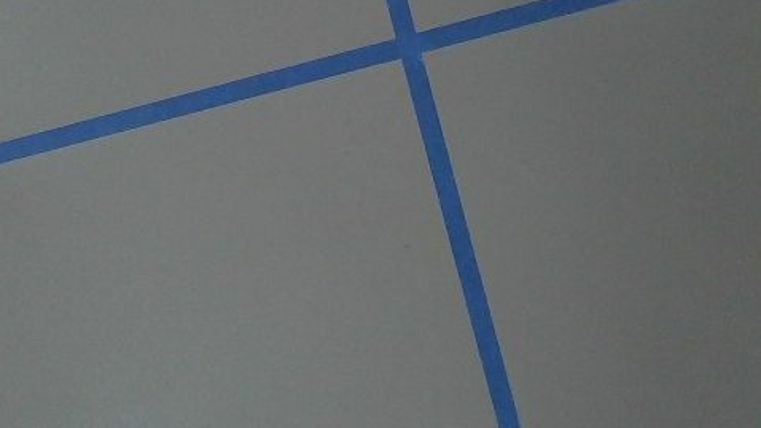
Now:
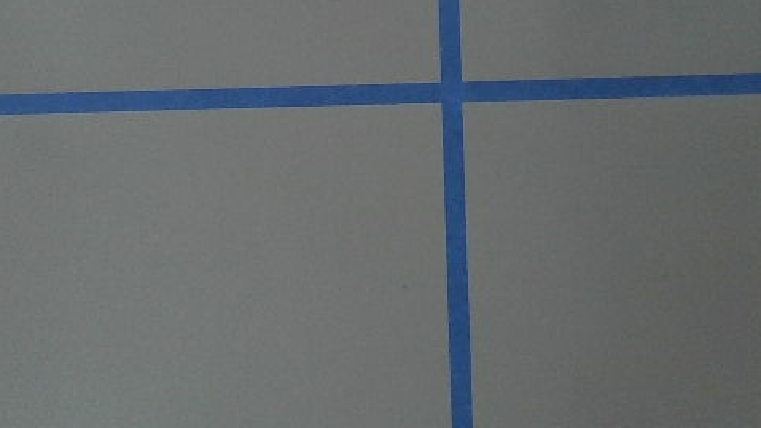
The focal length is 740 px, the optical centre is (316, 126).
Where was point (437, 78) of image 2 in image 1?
[391, 36]
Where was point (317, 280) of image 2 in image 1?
[320, 259]
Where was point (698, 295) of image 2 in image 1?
[693, 187]
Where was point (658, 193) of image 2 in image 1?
[631, 97]
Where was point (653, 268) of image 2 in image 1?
[643, 170]
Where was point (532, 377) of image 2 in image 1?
[550, 304]
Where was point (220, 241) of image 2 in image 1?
[217, 243]
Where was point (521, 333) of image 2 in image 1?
[530, 264]
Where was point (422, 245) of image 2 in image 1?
[414, 201]
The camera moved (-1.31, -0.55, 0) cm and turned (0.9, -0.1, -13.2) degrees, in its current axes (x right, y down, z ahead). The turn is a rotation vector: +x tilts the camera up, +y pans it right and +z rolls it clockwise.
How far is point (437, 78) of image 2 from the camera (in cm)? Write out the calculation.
Same point in image 1: (391, 36)
Lens distortion: small
With the camera's turn undone = (391, 36) rotated by (-0.9, 0.1, 13.2) degrees = (409, 67)
Shift in x = 409 - 437 = -28 px
Pixels from centre = 409 - 316 = 93 px
Depth = (focal length · move right - pixels from centre · move ahead) / shift = (740 · (-1.31) - 93 · 0) / (-28) = (-969.4 - 0) / (-28) = -969.4 / (-28) = 34.6 cm
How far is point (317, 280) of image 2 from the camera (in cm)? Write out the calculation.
Same point in image 1: (320, 259)
Lens distortion: small
With the camera's turn undone = (320, 259) rotated by (-0.9, 0.1, 13.2) degrees = (289, 268)
Shift in x = 289 - 317 = -28 px
Pixels from centre = 289 - 316 = -27 px
Depth = (focal length · move right - pixels from centre · move ahead) / shift = (740 · (-1.31) - (-27) · 0) / (-28) = (-969.4 - 0) / (-28) = -969.4 / (-28) = 34.6 cm
